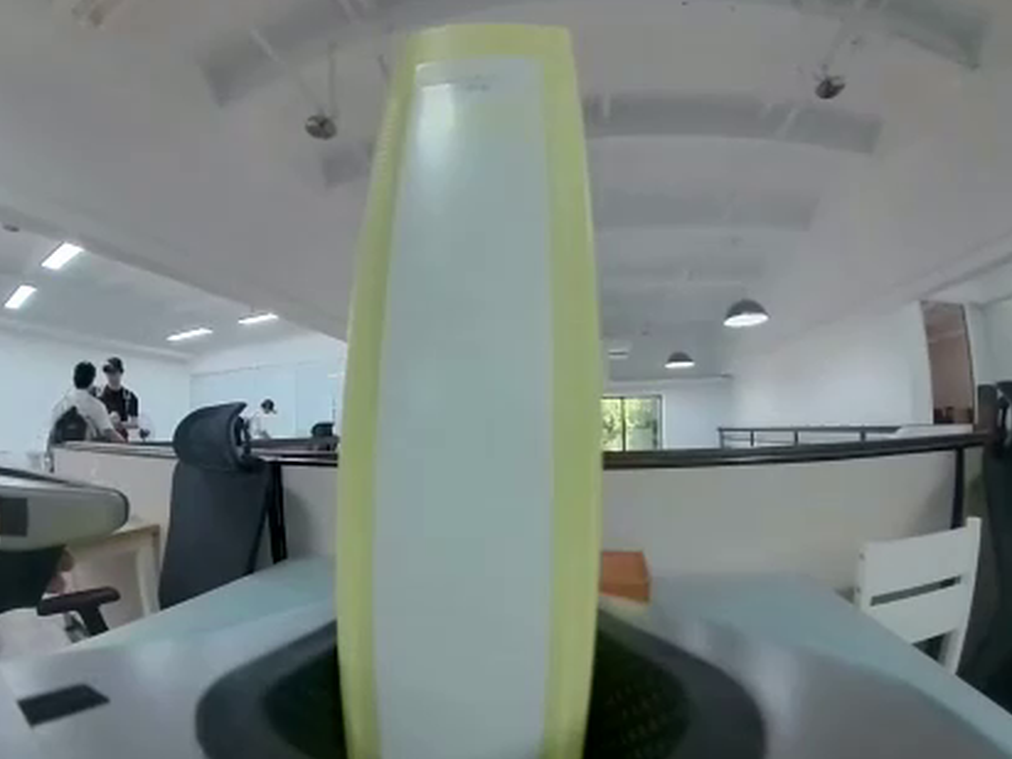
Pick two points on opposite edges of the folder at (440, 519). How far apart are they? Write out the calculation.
True span: about 4.3 cm
Edge pixels: (338, 517), (599, 524)
Span in the image = sqrt((599 - 338)^2 + (524 - 517)^2) = 261 px
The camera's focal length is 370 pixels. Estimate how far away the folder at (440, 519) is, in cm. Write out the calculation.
Depth = focal length * true span / span in the image = 370 * 4.3 / 261 = 6.1 cm
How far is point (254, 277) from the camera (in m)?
2.919
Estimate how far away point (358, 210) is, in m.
3.784
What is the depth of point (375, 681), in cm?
5.6
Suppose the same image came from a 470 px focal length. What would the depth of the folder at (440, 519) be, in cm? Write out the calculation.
Depth = focal length * true span / span in the image = 470 * 4.3 / 261 = 7.7 cm
